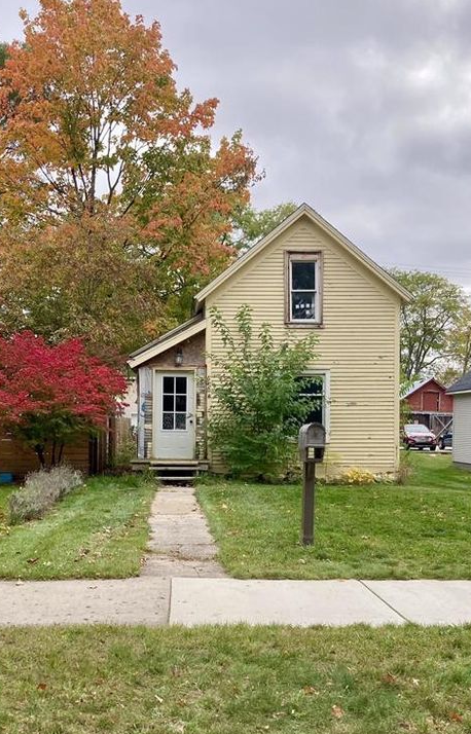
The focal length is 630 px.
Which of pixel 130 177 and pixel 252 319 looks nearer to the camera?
pixel 252 319

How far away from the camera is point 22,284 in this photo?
15.0 metres

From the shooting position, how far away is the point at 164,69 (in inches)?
773

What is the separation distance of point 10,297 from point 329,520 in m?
9.90

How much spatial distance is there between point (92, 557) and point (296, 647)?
3055 mm

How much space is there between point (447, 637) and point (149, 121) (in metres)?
18.7

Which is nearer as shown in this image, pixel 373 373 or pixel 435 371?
pixel 373 373

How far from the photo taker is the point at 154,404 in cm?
1525

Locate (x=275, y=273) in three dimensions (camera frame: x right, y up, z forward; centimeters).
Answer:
(96, 226, 1540)

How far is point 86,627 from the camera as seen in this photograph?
14.7 feet

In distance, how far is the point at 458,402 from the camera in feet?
80.9

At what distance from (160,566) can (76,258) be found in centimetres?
1064

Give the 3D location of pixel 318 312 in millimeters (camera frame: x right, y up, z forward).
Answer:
(2027, 1347, 15541)

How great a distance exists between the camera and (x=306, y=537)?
7262 millimetres

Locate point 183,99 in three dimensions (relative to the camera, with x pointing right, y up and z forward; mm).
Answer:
(-1676, 8644, 20461)

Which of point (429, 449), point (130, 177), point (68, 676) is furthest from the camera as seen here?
point (429, 449)

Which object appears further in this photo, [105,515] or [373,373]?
[373,373]

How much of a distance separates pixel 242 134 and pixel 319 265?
9056 mm

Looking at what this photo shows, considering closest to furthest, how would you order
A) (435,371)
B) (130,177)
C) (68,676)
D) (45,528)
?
(68,676) < (45,528) < (130,177) < (435,371)

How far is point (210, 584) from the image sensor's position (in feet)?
19.0

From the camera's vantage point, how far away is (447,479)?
59.8 feet

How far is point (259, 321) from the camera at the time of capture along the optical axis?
1544 cm

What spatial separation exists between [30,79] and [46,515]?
14.7m
